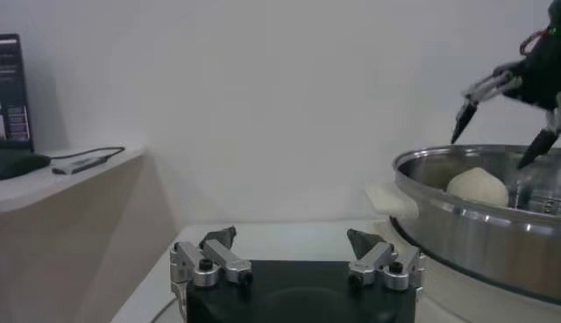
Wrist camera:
Any steamer in view? Write 1 for yes and 0 for no.
1
